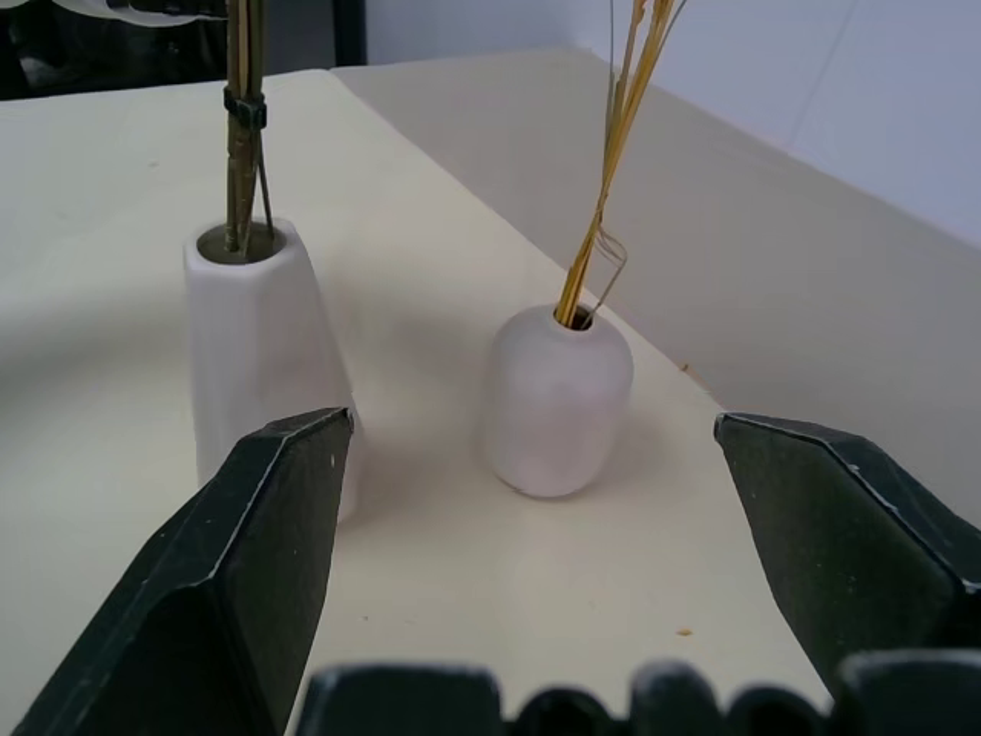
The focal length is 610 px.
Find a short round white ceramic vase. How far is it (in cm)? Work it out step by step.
Location: (560, 382)
Edge pixels: (486, 389), (621, 418)
Size in the image = √((621 − 486)² + (418 − 389)²) = 138 px
Actual size ≈ 6.6 cm
Distance from the camera = focal length × actual size ÷ size in the image = 610 × 6.6 ÷ 138 = 29.2 cm
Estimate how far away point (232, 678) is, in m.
0.062
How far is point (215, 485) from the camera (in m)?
0.069
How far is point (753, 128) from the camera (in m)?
0.711
